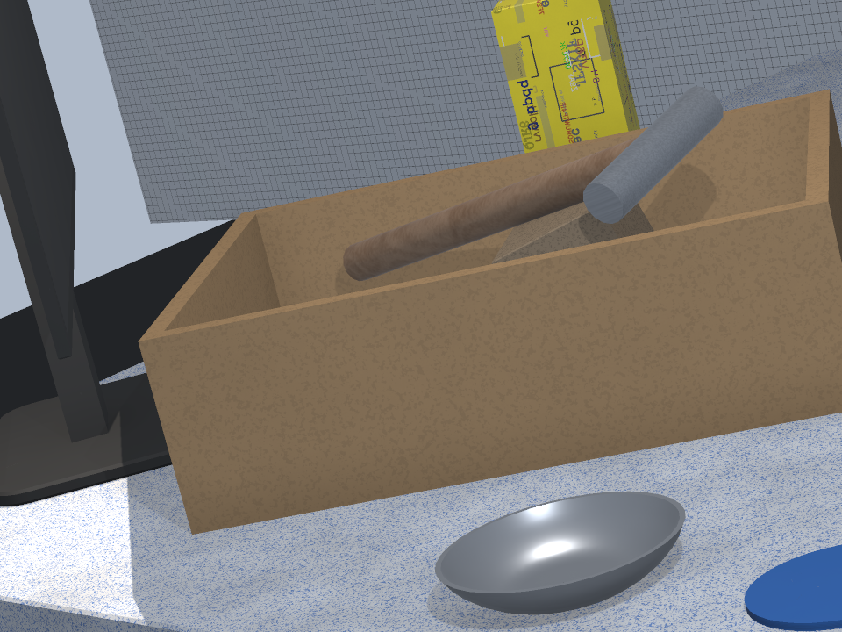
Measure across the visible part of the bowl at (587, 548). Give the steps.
Actual size ≈ 12.0 cm
Endpoints: (444, 584), (683, 525)
Apparent size = √((683 - 444)² + (584 - 525)²) = 246 px
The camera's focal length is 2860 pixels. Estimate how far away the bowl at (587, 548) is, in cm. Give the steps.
Depth = focal length · actual size / apparent size = 2860 · 12.0 / 246 = 139.5 cm
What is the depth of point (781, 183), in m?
1.854
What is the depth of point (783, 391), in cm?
159.4
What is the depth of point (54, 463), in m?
1.854
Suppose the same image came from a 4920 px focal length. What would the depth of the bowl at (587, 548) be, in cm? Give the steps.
Depth = focal length · actual size / apparent size = 4920 · 12.0 / 246 = 240.0 cm
